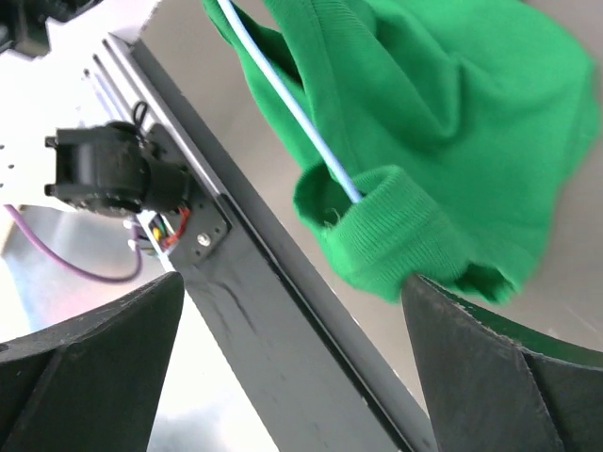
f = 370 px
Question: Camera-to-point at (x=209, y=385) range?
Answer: It's 434 mm away.

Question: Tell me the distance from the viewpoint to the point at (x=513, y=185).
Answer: I'd estimate 270 mm.

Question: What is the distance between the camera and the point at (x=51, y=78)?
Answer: Roughly 593 mm.

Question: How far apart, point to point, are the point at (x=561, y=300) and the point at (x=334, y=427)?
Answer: Somewhere around 228 mm.

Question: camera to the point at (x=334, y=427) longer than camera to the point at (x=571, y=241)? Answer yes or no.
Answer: yes

